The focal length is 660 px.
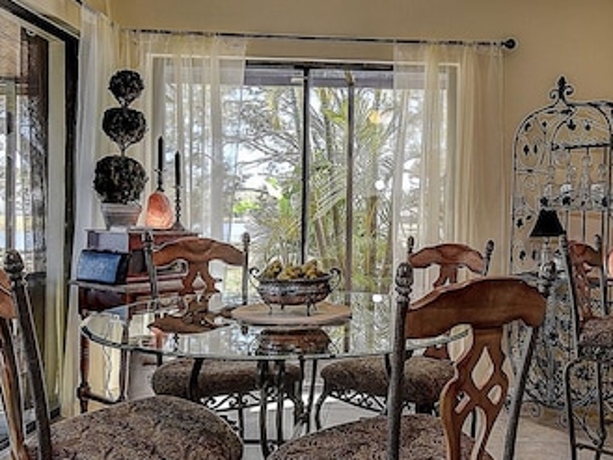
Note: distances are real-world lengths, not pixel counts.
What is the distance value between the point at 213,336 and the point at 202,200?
6.73 ft

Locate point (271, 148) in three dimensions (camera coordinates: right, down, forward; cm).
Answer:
(-21, -52, 426)

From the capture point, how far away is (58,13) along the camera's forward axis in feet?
11.7

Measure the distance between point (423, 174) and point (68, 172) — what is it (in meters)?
1.97

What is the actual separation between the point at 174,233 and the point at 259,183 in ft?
2.77

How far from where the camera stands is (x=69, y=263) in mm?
3786

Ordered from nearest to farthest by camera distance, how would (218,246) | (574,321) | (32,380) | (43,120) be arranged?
1. (32,380)
2. (574,321)
3. (218,246)
4. (43,120)

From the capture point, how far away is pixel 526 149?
12.9 feet

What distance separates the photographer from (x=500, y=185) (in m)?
3.95

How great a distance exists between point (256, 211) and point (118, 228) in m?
0.94

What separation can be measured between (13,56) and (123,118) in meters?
0.56

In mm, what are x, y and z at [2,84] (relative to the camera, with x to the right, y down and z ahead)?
(-1350, -664, 3254)

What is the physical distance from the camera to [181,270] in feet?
12.0

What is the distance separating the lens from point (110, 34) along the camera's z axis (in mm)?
4023

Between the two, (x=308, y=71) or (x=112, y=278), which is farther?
(x=308, y=71)

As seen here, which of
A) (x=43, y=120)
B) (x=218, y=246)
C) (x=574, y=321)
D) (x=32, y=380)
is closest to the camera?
(x=32, y=380)

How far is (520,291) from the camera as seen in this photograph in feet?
4.63

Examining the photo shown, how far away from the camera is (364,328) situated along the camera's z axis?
7.12 feet

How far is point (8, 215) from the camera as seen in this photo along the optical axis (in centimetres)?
335

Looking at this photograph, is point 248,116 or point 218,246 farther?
point 248,116

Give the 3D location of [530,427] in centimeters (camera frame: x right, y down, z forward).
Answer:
(119, 105, 336)

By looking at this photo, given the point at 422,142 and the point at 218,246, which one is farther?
the point at 422,142

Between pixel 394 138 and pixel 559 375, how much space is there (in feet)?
5.64
